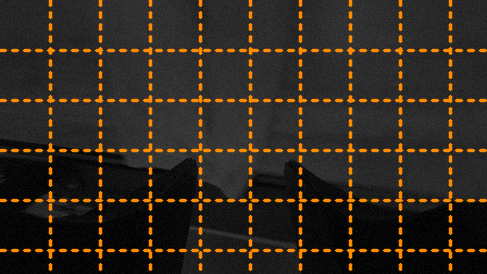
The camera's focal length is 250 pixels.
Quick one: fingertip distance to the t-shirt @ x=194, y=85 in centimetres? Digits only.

16.6

